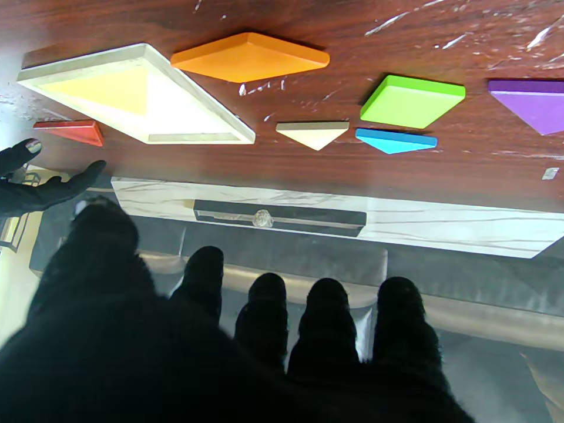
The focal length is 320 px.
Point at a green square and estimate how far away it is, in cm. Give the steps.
Pixel: (411, 100)
Endpoints: (369, 96), (451, 108)
Size in pixels = √((451 − 369)² + (108 − 96)²) = 83 px
Physical size ≈ 5.1 cm
Depth = focal length × physical size / size in pixels = 320 × 5.1 / 83 = 19.7 cm
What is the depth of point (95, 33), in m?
0.200
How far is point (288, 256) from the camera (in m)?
0.641
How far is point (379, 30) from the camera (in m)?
0.159
